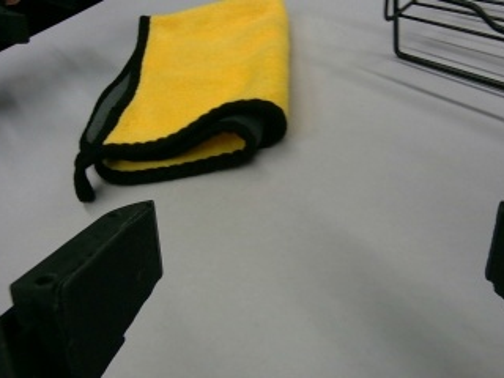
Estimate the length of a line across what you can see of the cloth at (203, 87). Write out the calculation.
Actual size ≈ 15.7 cm
Opposite edges: (91, 114), (289, 67)
Apparent size = √((289 − 91)² + (114 − 67)²) = 204 px
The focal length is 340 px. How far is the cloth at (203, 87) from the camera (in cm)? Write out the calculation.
Distance from the camera = focal length × actual size / apparent size = 340 × 15.7 / 204 = 26.2 cm
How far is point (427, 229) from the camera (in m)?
0.170
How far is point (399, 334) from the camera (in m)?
0.144
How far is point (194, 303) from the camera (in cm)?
17.3
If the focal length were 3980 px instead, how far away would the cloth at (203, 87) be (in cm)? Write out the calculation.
Distance from the camera = focal length × actual size / apparent size = 3980 × 15.7 / 204 = 306.3 cm
